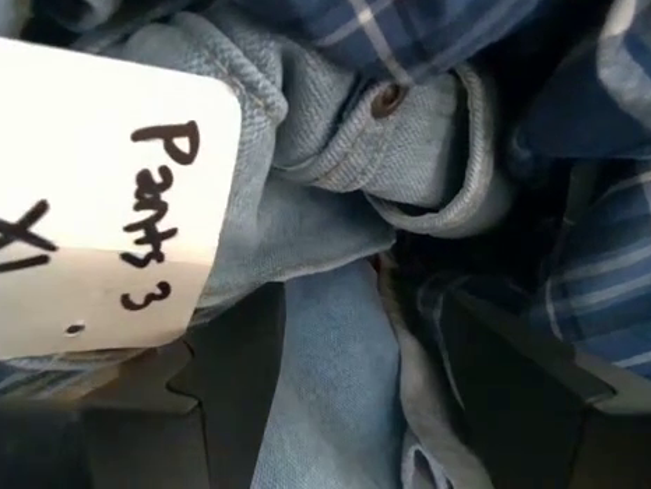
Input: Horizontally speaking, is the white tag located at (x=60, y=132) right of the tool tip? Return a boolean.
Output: False
